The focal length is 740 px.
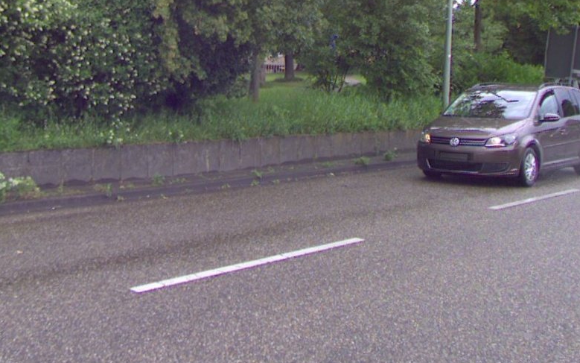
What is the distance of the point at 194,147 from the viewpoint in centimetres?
1131

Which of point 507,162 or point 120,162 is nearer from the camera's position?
point 120,162

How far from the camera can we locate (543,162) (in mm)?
12759

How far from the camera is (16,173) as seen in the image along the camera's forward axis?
29.0 ft

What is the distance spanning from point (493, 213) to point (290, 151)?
14.2 feet

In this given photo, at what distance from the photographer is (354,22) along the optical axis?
55.9 feet

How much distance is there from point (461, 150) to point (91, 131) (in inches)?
233

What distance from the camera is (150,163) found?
10.6 meters

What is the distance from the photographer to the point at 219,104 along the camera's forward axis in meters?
13.1

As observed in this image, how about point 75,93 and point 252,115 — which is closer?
point 75,93

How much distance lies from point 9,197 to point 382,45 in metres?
10.6

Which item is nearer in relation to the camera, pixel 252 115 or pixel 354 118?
pixel 252 115

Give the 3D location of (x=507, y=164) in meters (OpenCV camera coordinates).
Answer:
(3.28, -0.30, 12.24)

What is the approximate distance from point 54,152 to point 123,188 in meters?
1.04

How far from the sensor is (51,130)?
9696mm

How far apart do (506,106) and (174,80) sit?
665 centimetres

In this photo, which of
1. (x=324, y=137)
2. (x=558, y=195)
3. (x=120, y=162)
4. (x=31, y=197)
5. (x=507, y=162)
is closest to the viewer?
(x=31, y=197)

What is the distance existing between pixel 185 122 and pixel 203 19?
69.0 inches

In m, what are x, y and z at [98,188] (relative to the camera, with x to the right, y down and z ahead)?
(-2.49, 0.11, 9.49)

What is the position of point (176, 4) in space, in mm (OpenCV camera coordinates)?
(-1661, -2501, 10662)

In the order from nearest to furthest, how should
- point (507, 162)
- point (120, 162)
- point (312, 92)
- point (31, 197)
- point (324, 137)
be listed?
point (31, 197)
point (120, 162)
point (507, 162)
point (324, 137)
point (312, 92)

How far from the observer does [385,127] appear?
15493 millimetres

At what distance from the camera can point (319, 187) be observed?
1116 centimetres
